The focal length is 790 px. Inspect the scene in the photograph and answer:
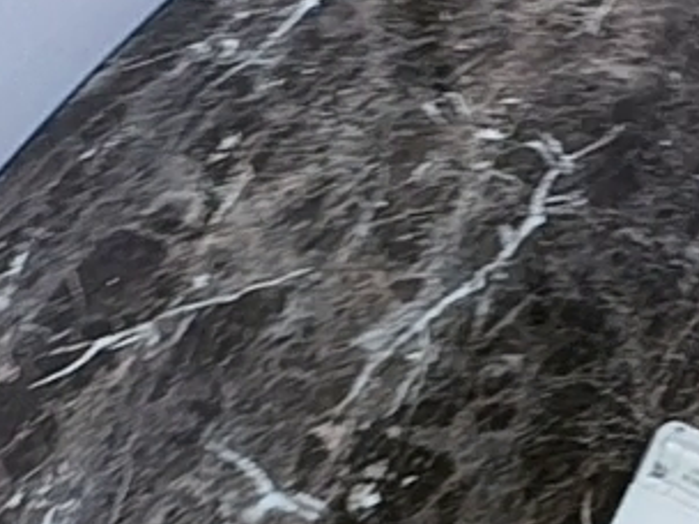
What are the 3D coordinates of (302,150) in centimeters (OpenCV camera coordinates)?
(-2.9, -6.8, 47.7)

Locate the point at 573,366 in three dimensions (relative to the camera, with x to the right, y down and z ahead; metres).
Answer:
(0.102, 0.047, 0.348)

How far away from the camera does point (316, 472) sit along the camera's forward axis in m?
0.348

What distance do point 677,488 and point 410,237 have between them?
0.192 meters

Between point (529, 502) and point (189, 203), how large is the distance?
271 mm

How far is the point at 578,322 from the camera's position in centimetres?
36.1

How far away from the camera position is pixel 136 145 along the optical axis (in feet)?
1.718

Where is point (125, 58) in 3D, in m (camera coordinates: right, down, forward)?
(-0.177, -0.162, 0.597)

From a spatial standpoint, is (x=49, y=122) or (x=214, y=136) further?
(x=49, y=122)

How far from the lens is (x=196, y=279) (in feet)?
1.431

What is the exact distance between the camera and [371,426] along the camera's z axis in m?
0.355

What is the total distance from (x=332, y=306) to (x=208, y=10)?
324 mm

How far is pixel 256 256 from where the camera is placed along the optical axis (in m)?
0.434

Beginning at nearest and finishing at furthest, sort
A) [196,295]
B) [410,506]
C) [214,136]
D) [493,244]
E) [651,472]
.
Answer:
[651,472] → [410,506] → [493,244] → [196,295] → [214,136]

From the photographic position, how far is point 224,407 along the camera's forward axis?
38.1 cm

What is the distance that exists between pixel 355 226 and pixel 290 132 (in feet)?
0.313

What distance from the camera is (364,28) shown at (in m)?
0.540

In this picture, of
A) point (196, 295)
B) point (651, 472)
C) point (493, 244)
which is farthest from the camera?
point (196, 295)

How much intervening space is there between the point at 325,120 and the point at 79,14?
10.20 inches

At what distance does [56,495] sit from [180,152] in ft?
0.767

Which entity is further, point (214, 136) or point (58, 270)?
point (214, 136)

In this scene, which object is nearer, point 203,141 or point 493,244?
point 493,244

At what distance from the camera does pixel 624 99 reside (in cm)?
44.2
